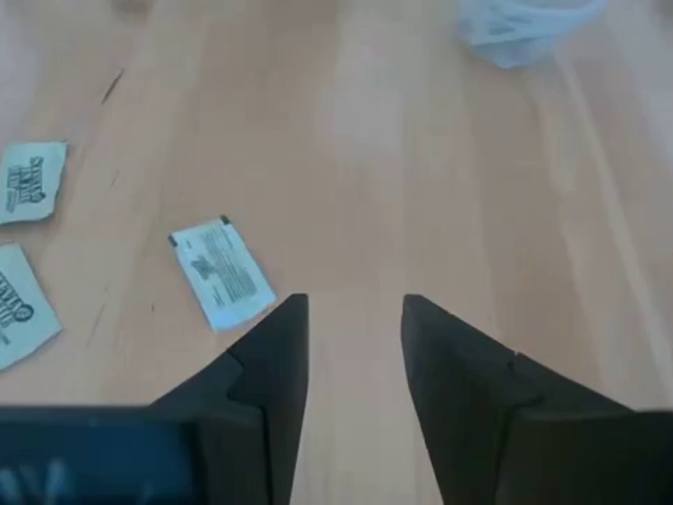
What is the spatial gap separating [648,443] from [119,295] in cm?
22.4

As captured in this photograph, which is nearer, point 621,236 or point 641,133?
point 621,236

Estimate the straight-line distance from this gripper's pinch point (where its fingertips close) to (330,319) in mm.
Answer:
121

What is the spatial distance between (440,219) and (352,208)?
53 millimetres

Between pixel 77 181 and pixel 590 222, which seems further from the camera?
pixel 590 222

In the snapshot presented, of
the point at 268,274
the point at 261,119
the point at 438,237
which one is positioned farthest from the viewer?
the point at 261,119

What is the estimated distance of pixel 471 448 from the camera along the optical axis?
0.075 meters

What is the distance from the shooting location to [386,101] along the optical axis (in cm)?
32.1

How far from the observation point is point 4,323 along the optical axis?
0.204m

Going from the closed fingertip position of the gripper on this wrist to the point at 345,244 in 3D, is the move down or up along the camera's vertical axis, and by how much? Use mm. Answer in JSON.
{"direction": "up", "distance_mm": 23}

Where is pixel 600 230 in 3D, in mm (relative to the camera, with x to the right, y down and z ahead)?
(161, -13, 286)

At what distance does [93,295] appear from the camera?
217 millimetres

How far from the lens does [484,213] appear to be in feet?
0.918

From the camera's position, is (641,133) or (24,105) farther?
(641,133)

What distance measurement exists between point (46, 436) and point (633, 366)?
0.275 meters

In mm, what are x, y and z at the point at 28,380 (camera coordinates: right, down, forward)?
(-137, 57, 193)

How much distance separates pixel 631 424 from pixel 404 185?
24.5cm

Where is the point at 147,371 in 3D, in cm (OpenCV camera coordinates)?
(-8.6, 5.4, 20.3)

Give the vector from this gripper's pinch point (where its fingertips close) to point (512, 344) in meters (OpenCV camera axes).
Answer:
(0.085, 0.028, 0.128)

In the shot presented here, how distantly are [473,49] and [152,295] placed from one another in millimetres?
304

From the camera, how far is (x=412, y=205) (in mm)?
275

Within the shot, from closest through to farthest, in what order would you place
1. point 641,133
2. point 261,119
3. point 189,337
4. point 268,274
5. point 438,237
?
point 189,337 → point 268,274 → point 438,237 → point 261,119 → point 641,133

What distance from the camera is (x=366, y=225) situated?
10.36 inches

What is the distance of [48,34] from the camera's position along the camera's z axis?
309mm

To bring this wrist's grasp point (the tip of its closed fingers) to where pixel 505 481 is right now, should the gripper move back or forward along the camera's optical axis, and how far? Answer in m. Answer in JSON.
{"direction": "back", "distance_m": 0.044}

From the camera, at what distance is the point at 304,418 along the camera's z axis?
203 millimetres

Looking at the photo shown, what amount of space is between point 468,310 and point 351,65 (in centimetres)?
20.1
